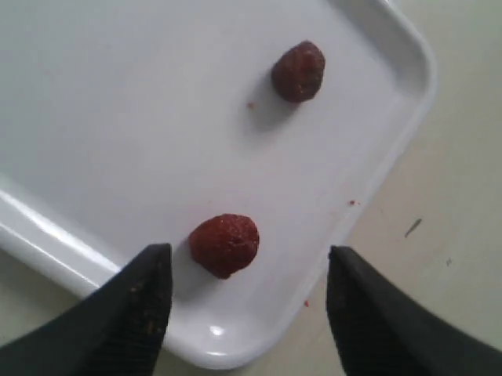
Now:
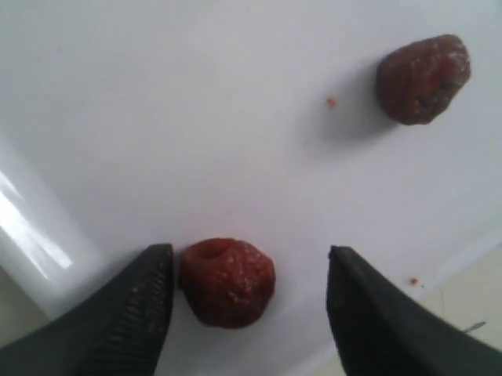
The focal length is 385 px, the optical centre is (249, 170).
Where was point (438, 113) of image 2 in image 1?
[316, 89]
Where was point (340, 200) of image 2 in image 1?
[281, 167]
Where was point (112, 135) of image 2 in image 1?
[116, 172]
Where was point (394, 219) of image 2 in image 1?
[322, 168]
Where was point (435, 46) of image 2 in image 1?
[297, 50]
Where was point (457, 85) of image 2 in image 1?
[320, 68]
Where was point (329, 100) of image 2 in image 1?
[249, 104]
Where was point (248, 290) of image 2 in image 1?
[240, 237]
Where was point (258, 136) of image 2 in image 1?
[211, 142]
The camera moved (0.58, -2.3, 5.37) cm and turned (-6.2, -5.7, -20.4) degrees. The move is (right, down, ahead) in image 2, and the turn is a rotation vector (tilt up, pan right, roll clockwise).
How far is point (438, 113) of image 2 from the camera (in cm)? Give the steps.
Same point in image 1: (316, 89)
Lens distortion: small
With the camera's turn undone = (316, 89) rotated by (6.2, 5.7, 20.4) degrees = (391, 80)
Disparity in x = 391 - 438 = -47 px
Pixels from centre = 391 - 249 = 142 px
Depth = (focal length × move right - pixels from centre × move ahead) / disparity = (385 × 0.58 - 142 × 5.37) / (-47) = (223.3 - 762.54) / (-47) = -539.24 / (-47) = 11.5 cm
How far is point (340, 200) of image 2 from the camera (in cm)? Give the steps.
Same point in image 1: (281, 167)
Lens distortion: small
With the camera's turn undone = (281, 167) rotated by (6.2, 5.7, 20.4) degrees = (326, 144)
Disparity in y = 144 - 200 = -56 px
Pixels from centre = 144 - 170 = -26 px
Depth = (focal length × move down - pixels from centre × move ahead) / disparity = (385 × (-2.3) - (-26) × 5.37) / (-56) = (-885.5 - (-139.62)) / (-56) = -745.88 / (-56) = 13.3 cm
